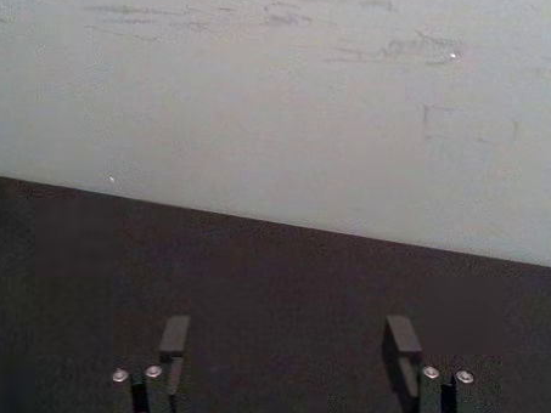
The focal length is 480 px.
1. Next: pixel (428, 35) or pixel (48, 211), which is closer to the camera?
pixel (428, 35)
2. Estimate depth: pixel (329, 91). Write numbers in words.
thirty-five centimetres
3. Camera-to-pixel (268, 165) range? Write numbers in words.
thirty-nine centimetres
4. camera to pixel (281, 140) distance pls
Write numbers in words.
thirty-seven centimetres
